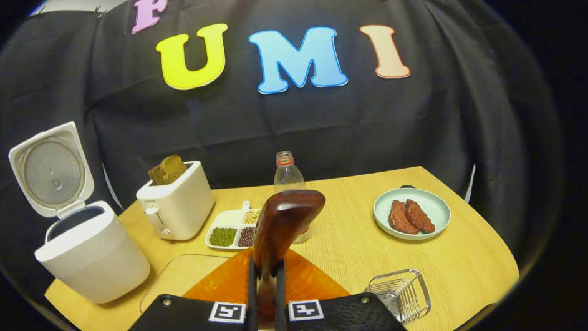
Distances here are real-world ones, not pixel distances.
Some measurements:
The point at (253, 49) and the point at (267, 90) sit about 8.5 inches from each other.
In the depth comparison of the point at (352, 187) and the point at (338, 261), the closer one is the point at (338, 261).
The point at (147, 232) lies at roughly 18.8 inches from the camera.
